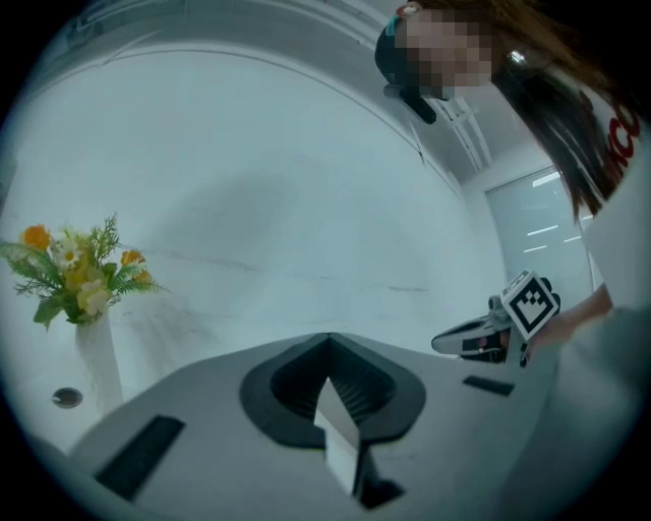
Prompt: How far does the wall @ 304,183 lie from the point of view of this shot? Answer in m.
Response: roughly 0.330 m

Prompt: Find the depth of the surface at 404,245. Answer in m.
Response: roughly 0.482 m

Prompt: What is the depth value of the surface at 460,194? Answer in m.
Response: roughly 1.191 m

